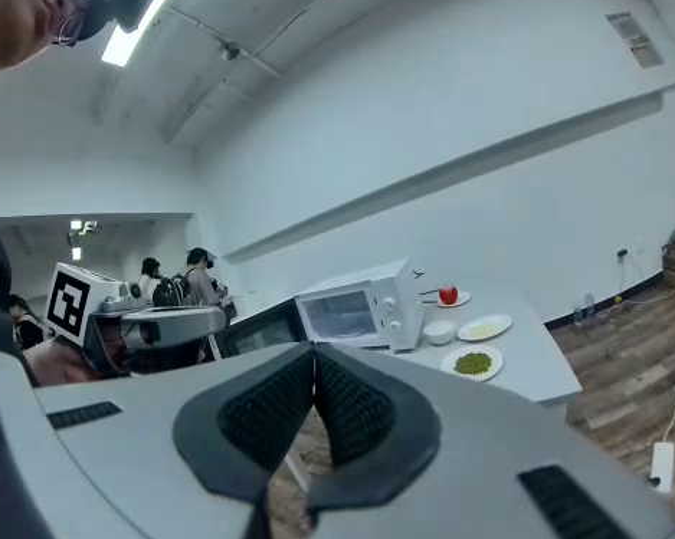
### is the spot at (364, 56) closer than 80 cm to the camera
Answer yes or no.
No

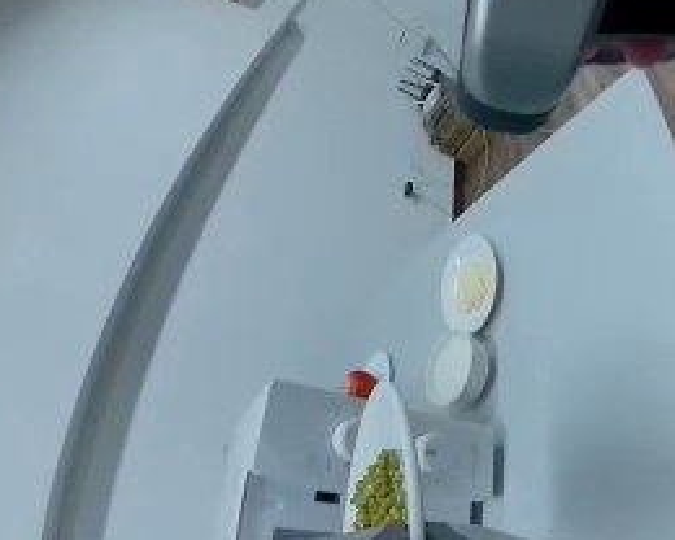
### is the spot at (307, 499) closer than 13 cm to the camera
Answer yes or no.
No

